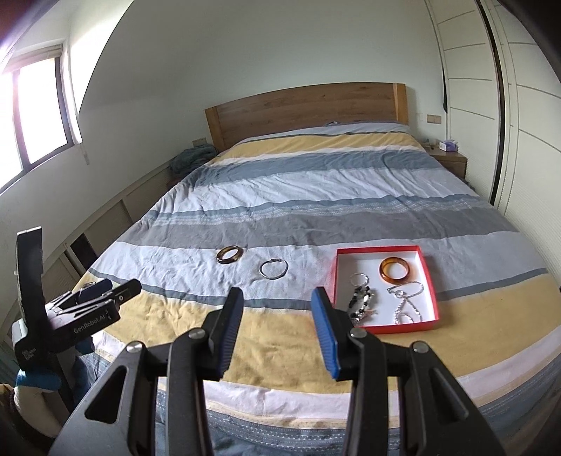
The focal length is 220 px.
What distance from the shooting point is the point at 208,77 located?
1.560 m

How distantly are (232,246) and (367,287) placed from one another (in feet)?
1.307

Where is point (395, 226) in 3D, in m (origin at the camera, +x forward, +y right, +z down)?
(0.561, 0.343, -0.030)

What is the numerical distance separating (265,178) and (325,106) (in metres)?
1.054

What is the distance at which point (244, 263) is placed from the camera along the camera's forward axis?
0.560m

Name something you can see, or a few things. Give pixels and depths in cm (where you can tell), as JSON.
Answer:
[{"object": "red tray", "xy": [385, 324]}, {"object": "bed", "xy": [280, 344], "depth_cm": 35.4}, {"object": "amber bangle", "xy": [394, 270]}]

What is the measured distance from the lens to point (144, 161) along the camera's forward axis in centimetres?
157.4

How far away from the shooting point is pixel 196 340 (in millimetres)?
69

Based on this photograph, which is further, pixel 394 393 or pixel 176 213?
pixel 176 213

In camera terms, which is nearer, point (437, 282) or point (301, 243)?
point (437, 282)

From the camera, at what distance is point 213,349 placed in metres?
0.067

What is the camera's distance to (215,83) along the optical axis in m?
1.595

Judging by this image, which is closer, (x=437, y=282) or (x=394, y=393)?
(x=394, y=393)

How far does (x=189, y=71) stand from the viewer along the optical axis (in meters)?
1.528

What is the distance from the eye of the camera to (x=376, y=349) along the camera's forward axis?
65 millimetres

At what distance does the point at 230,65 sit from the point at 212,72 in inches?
7.38

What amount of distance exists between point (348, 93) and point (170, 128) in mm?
1746

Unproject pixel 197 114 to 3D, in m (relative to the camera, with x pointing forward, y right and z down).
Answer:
(1.798, -0.798, -1.211)
